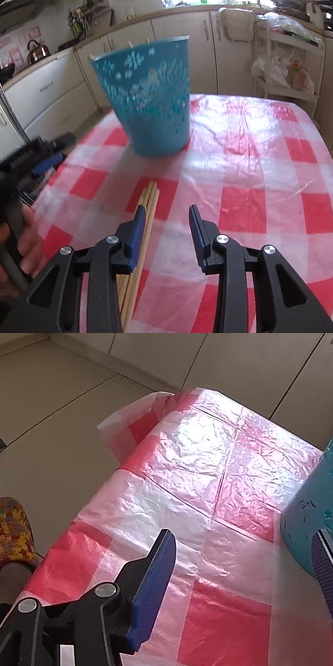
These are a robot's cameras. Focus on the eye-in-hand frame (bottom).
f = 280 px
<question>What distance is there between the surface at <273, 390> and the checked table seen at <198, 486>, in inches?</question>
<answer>35</answer>
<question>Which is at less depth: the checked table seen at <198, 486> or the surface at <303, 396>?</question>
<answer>checked table seen at <198, 486></answer>
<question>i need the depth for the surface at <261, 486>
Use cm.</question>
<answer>26</answer>
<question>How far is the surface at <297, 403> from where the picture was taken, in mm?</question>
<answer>939</answer>
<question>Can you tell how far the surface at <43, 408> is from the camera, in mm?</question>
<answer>877</answer>
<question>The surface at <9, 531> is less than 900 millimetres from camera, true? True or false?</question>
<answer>True</answer>
